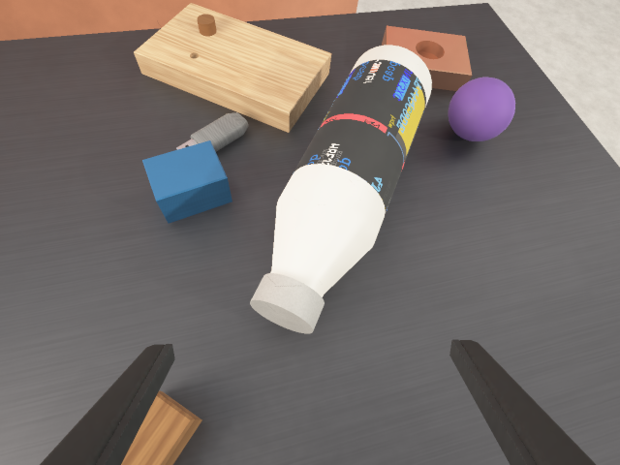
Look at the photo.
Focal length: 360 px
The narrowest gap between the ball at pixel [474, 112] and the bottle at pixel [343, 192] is 1.7 cm.
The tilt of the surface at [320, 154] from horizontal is 33 degrees.
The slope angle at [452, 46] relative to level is 0 degrees.
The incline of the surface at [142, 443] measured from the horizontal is 0 degrees.
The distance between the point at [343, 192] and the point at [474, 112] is 12.0 cm.
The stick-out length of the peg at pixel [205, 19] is 0.9 cm.
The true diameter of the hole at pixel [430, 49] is 2.2 cm.
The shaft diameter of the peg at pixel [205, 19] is 1.2 cm.
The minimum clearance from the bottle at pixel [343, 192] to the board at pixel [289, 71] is 2.4 cm.
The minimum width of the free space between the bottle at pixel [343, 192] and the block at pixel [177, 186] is 3.2 cm.
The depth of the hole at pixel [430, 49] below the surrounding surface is 0.9 cm.
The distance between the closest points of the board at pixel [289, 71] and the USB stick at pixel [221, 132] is 0.7 cm.
